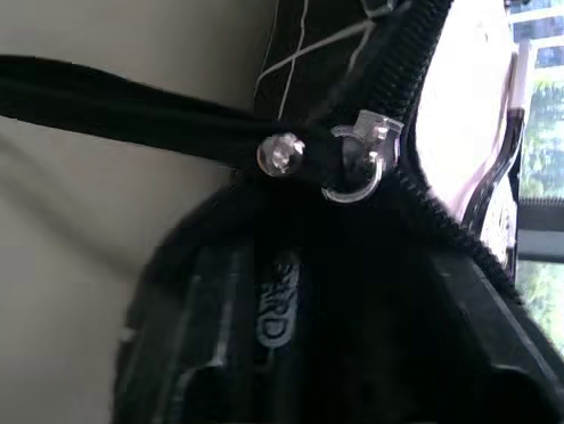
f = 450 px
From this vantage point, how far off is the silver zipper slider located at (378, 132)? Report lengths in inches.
About 2.8 in.
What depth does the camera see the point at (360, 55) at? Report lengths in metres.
About 0.076 m.
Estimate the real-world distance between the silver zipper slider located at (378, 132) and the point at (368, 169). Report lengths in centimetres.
About 0.6 cm.
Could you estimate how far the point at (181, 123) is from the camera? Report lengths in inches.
About 2.7 in.
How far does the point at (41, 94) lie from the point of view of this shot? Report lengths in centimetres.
About 7.2 cm.
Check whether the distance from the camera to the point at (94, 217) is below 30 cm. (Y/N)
Y.
